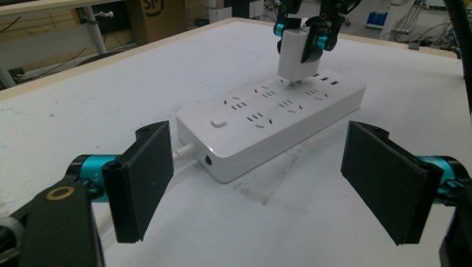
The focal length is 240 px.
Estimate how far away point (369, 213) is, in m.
0.182
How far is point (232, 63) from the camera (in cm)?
41.6
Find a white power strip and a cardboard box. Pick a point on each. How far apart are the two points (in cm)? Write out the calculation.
White power strip: at (243, 126), depth ≈ 22.0 cm
Cardboard box: at (158, 16), depth ≈ 236.8 cm
Difference across the image ≈ 138.5 cm
Depth difference = 236.8 − 22.0 = 214.8 cm
Straight-line distance = √(difference across the image² + depth difference²) = √(138.5² + 214.8²) = 255.6 cm
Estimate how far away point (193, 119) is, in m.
0.228
